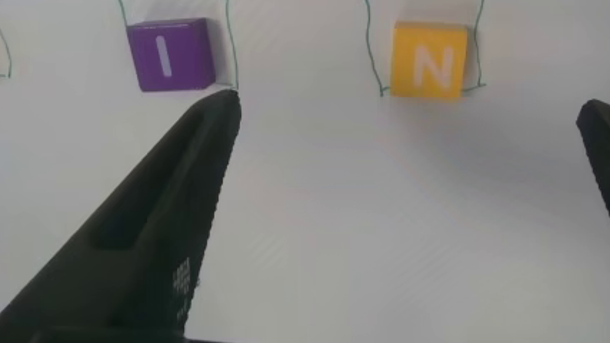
The width across the block at <430, 45> works out to 0.030 m.
